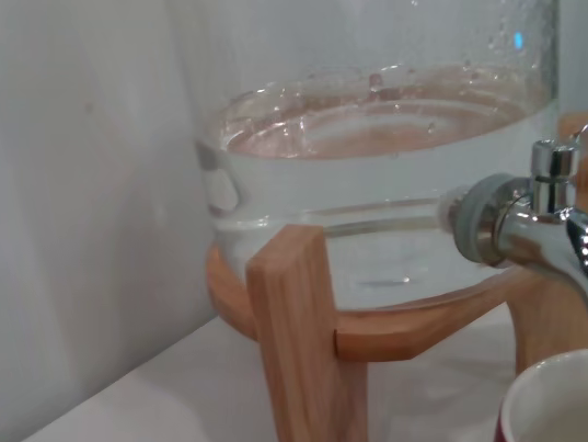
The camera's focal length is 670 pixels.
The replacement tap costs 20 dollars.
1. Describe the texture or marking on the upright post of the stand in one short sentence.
It has a visible wood grain running along its length.
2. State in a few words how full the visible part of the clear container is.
Partly filled with clear liquid
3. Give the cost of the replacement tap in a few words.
20 dollars
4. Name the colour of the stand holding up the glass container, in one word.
Brown
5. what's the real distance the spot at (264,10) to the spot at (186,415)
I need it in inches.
approximately 9.3 in
